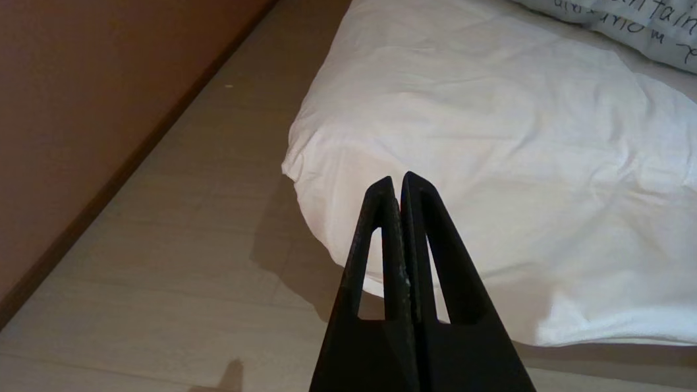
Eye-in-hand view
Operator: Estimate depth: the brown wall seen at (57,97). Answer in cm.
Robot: 103.5 cm
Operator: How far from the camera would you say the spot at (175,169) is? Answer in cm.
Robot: 124.4 cm
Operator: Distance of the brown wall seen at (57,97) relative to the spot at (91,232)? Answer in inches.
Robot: 13.1 in
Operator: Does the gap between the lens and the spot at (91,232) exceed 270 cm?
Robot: no
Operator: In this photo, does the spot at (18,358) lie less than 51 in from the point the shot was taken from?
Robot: yes
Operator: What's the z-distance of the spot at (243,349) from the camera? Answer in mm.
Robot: 857 mm
